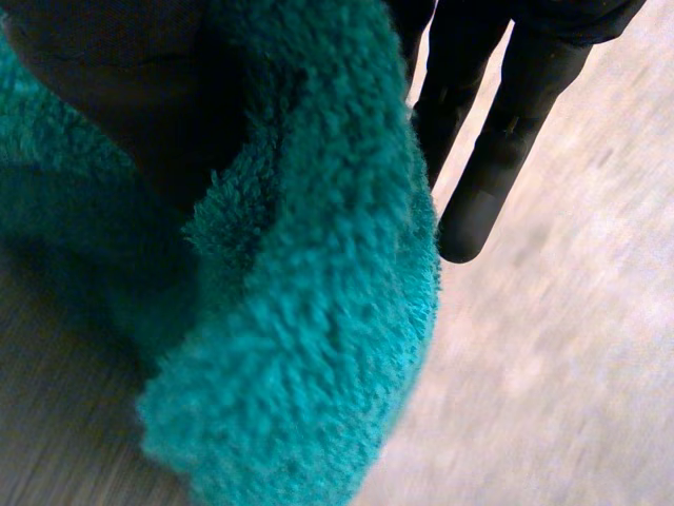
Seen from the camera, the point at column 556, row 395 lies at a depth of 19.5 inches.
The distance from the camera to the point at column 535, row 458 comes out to 19.9 inches.
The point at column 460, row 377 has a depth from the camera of 19.5 inches.
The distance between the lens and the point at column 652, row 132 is 17.6 inches.
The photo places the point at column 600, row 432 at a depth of 19.6 inches.
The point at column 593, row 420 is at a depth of 19.5 inches.
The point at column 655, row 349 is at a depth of 19.0 inches.
